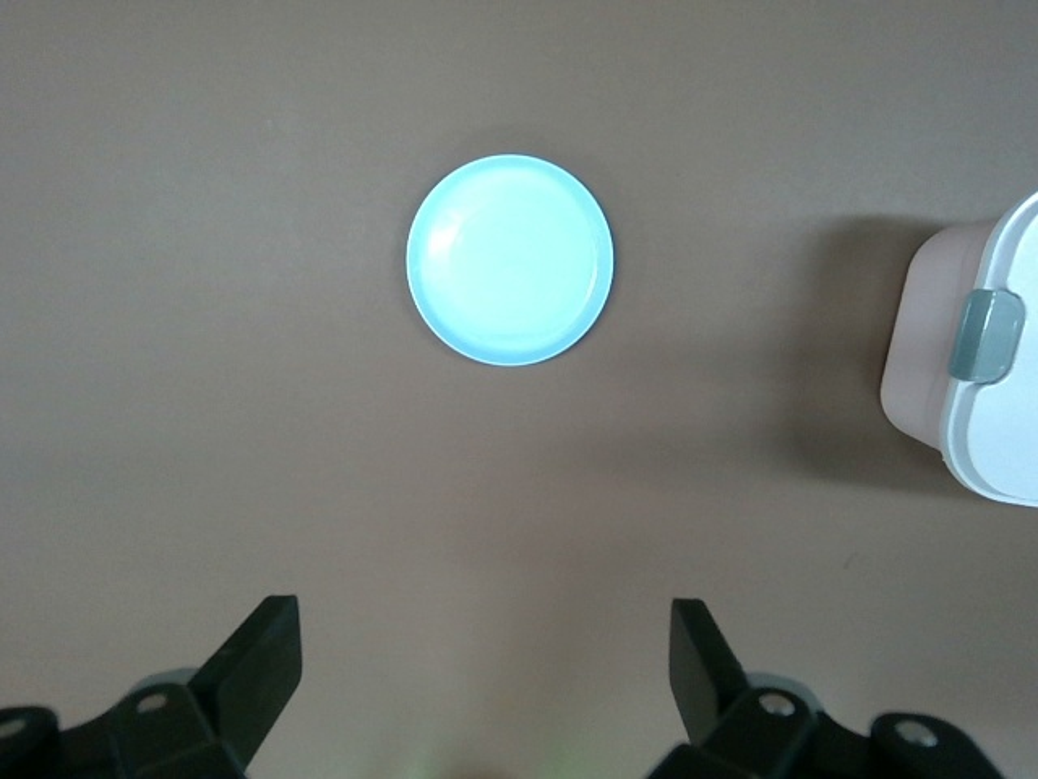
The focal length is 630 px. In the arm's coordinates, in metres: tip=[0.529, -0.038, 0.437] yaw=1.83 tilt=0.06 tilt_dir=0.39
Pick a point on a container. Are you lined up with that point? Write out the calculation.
Container: pixel (982, 372)
Where the gripper would land: (509, 393)
Error right in the image ≈ 0.338 m
Error up in the image ≈ 0.030 m
Image right, in the arm's axes = (cos(yaw), sin(yaw)) = (cos(1.83), sin(1.83)) = (-0.256, 0.967)
Image up, in the arm's axes = (-sin(yaw), cos(yaw)) = (-0.967, -0.256)
Move = error right · image right + error up · image up = 0.338 · (-0.256, 0.967) + 0.030 · (-0.967, -0.256) = (-0.116, 0.319) m
Goal = tip + move = (0.529, -0.038) + (-0.116, 0.319) = (0.413, 0.281) m
Length of the move = √((-0.116)² + 0.319²) = 0.339 m
Lined up (within 0.02 m)? 0.339 ≥ 0.02, so no
